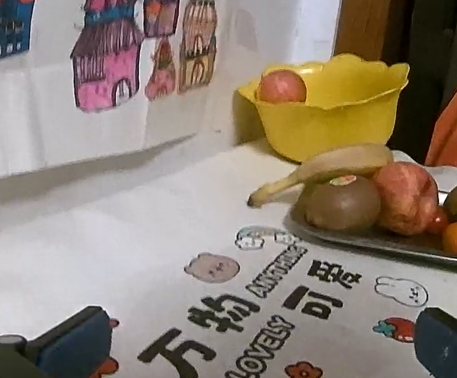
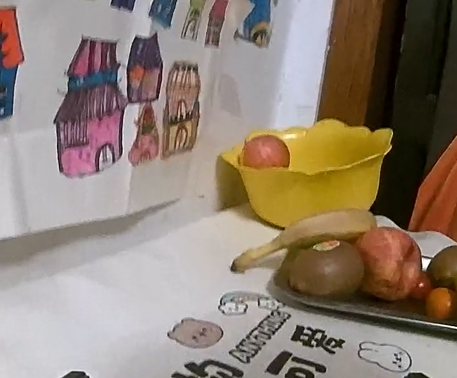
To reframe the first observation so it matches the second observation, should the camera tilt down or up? up
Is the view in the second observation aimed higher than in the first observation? yes
